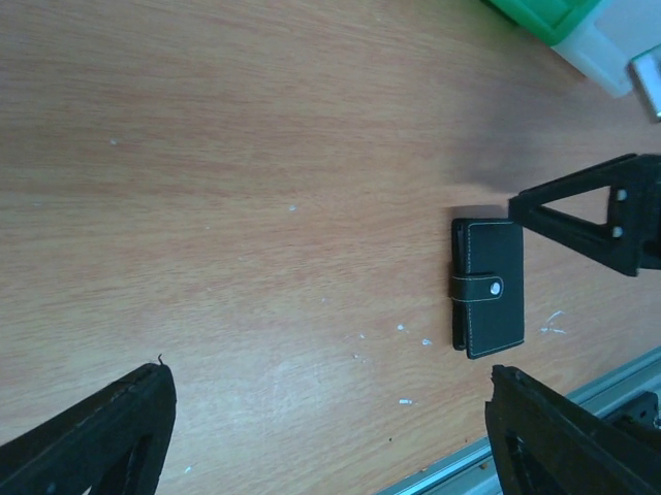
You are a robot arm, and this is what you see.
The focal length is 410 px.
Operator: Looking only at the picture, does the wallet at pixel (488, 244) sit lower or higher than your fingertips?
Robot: higher
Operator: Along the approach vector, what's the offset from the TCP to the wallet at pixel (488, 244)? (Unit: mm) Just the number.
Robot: 208
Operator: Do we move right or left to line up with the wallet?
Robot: right
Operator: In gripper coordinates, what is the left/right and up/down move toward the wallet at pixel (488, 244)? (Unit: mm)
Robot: 119 right, 63 down
